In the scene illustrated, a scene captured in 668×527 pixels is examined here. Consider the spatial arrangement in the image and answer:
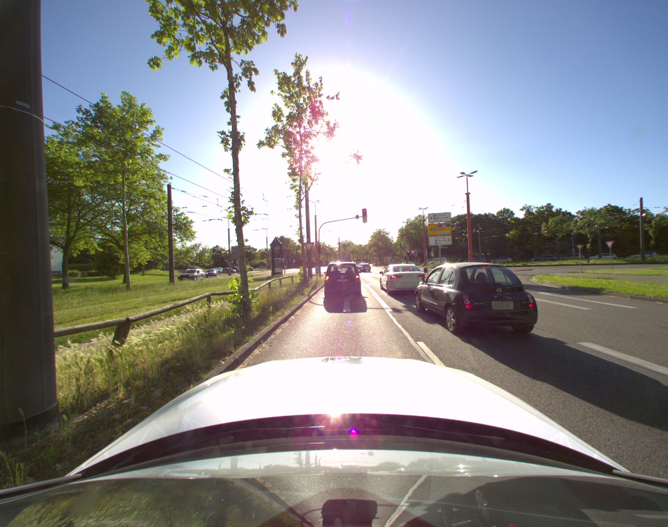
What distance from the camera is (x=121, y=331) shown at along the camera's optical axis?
3.77m

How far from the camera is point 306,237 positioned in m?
15.9

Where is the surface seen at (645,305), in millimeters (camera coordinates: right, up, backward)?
(9435, -1333, -7682)

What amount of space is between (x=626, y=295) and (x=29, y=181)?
50.5 feet

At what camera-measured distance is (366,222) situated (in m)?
20.4

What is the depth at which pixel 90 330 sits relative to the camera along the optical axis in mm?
6079

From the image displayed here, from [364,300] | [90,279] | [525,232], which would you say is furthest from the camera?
[525,232]

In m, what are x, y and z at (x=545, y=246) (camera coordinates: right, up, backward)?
(50.93, 3.83, -61.51)

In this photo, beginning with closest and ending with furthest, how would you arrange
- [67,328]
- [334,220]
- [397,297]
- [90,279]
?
1. [67,328]
2. [397,297]
3. [334,220]
4. [90,279]

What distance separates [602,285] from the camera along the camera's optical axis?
459 inches

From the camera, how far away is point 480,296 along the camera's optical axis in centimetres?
504

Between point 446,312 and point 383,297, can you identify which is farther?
point 383,297

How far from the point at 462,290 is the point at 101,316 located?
1020 cm

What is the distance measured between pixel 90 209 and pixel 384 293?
105ft

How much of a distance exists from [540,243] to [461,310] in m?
72.9

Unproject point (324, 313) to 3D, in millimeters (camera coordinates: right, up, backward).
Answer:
(-444, -1581, -7801)

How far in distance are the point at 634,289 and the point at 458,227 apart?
6513cm

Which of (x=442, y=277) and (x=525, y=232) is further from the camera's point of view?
(x=525, y=232)

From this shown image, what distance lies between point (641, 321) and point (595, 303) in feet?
9.15

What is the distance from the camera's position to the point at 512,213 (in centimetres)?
6738

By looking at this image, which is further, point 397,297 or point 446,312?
point 397,297

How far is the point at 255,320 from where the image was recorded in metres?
6.03

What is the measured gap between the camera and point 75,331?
5.73 metres
